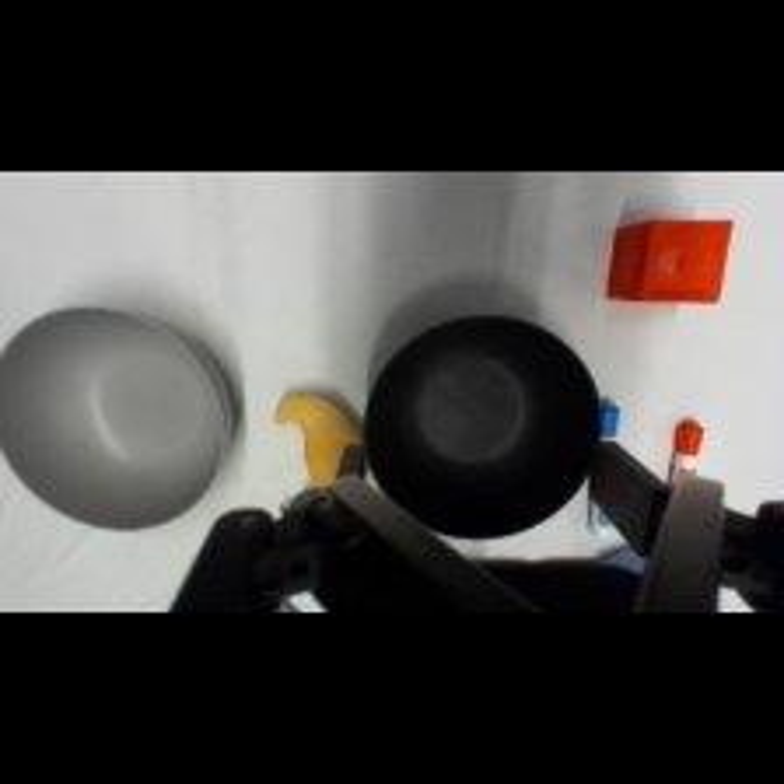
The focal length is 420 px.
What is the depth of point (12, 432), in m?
0.33
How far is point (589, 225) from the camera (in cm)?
33.4
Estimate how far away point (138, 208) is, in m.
0.33
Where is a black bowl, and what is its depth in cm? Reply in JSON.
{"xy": [481, 425], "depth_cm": 36.3}
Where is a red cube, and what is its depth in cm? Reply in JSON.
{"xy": [670, 260], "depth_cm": 28.9}
